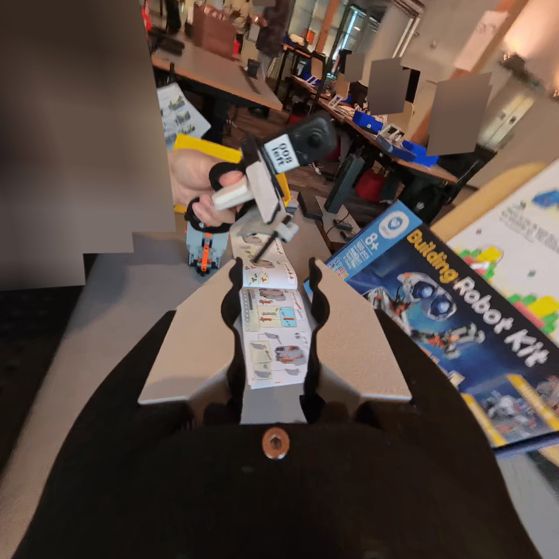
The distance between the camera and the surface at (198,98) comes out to 2.63 m.
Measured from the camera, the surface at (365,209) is 2.88 m away.
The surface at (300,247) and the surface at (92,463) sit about 0.57 m from each other.
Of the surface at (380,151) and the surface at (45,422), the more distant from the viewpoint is the surface at (380,151).
